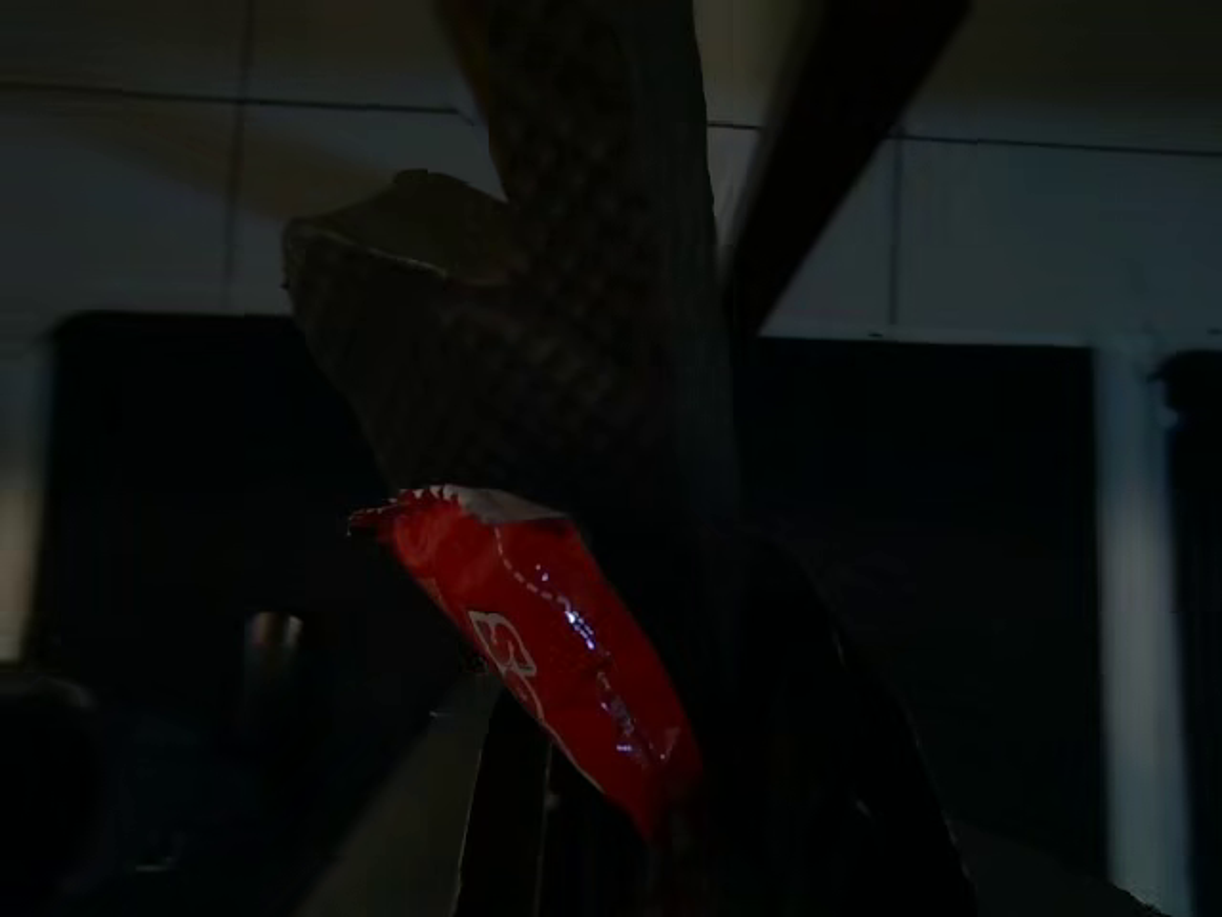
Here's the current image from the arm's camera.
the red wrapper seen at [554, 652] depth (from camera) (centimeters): 5.7
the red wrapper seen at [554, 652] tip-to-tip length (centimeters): 3.2
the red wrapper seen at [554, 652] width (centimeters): 1.1
